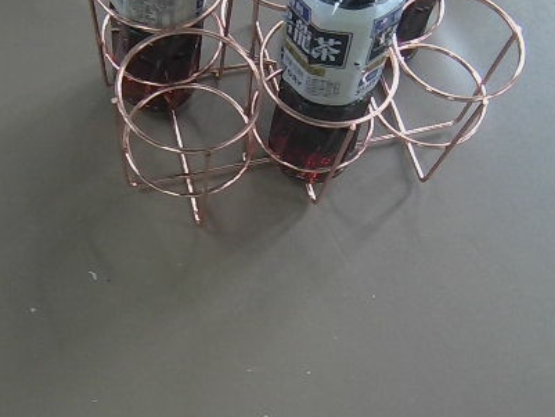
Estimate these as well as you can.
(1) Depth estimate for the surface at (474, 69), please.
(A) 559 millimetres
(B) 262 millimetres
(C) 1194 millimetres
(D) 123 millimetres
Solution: A
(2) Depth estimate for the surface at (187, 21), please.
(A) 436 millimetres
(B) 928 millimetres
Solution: A
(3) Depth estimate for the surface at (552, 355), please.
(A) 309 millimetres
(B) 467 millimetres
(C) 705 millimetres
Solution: B
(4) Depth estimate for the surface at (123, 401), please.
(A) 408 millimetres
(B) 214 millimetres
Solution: A
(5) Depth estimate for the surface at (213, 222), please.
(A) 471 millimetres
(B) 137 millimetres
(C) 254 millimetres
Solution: A
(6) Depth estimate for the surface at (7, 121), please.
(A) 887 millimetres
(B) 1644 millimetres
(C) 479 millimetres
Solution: C
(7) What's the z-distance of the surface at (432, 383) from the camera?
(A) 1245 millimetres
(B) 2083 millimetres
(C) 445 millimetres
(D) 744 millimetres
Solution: C
